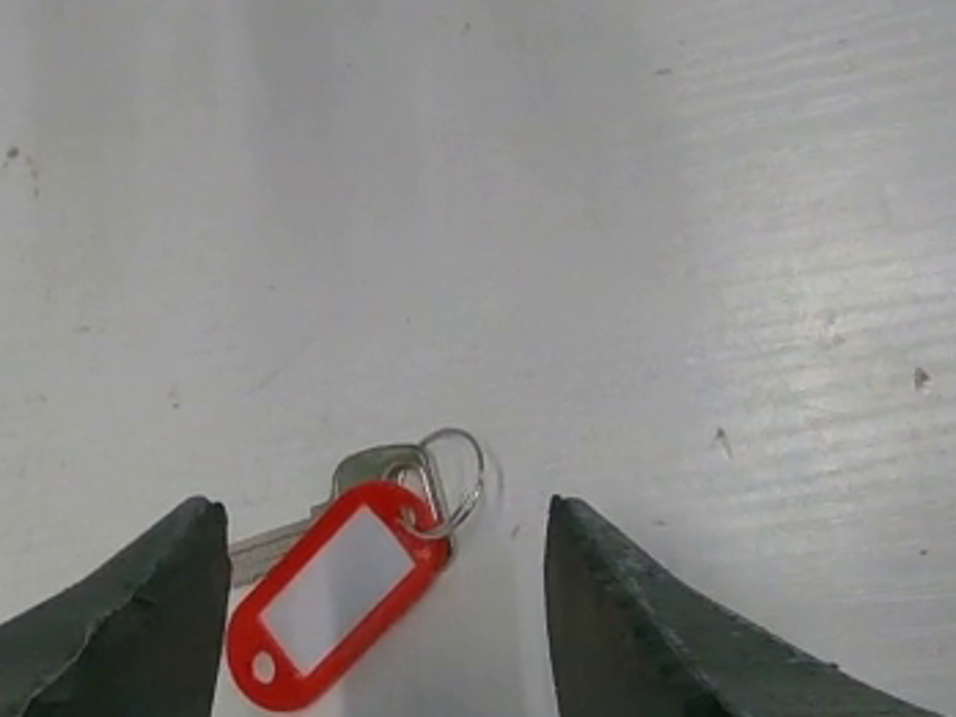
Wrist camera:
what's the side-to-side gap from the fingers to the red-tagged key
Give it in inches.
0.2 left
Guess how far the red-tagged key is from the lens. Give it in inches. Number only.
7.4
